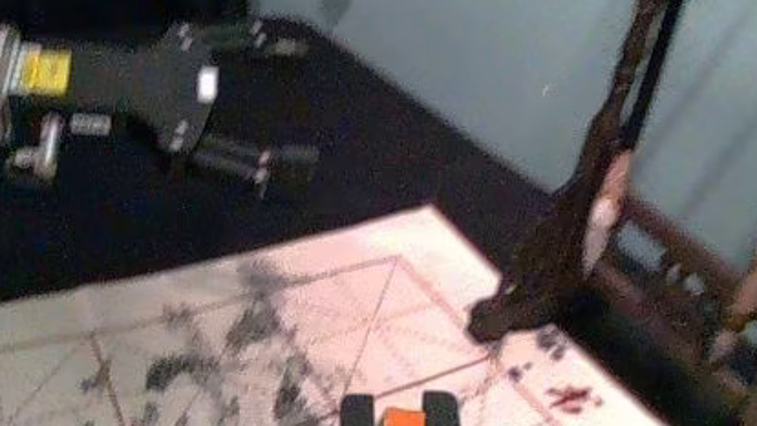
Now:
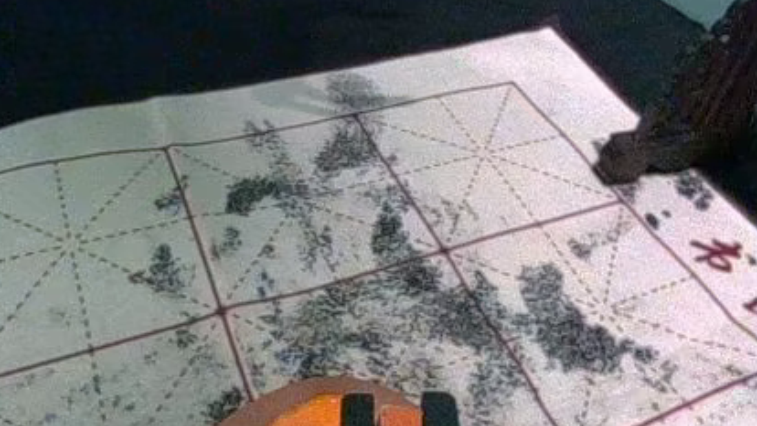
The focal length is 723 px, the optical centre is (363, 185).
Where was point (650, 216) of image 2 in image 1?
[513, 369]
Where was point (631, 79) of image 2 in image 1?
[497, 248]
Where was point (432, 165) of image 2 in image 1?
[327, 335]
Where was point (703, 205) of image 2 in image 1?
[557, 357]
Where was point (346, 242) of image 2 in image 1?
[252, 410]
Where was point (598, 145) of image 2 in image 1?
[469, 309]
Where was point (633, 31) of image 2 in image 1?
[500, 206]
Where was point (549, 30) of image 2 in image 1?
[428, 208]
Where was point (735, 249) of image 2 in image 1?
[584, 394]
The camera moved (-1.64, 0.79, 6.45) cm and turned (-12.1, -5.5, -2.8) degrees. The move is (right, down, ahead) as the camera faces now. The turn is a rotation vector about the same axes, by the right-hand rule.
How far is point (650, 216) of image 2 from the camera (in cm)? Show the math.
In image 1: (513, 369)
Lens distortion: small
With the camera's turn undone = (513, 369) rotated by (12.1, 5.5, 2.8) degrees = (576, 224)
Shift in x = 576 - 650 = -74 px
Pixels from centre = 576 - 363 = 213 px
Depth = (focal length * move right - pixels from centre * move ahead) / shift = (723 * (-1.64) - 213 * 6.45) / (-74) = (-1185.72 - 1373.85) / (-74) = -2559.57 / (-74) = 34.6 cm
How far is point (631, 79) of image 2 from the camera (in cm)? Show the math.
In image 1: (497, 248)
Lens distortion: small
With the camera's turn undone = (497, 248) rotated by (12.1, 5.5, 2.8) degrees = (571, 103)
Shift in x = 571 - 631 = -60 px
Pixels from centre = 571 - 363 = 208 px
Depth = (focal length * move right - pixels from centre * move ahead) / shift = (723 * (-1.64) - 208 * 6.45) / (-60) = (-1185.72 - 1341.6) / (-60) = -2527.32 / (-60) = 42.1 cm
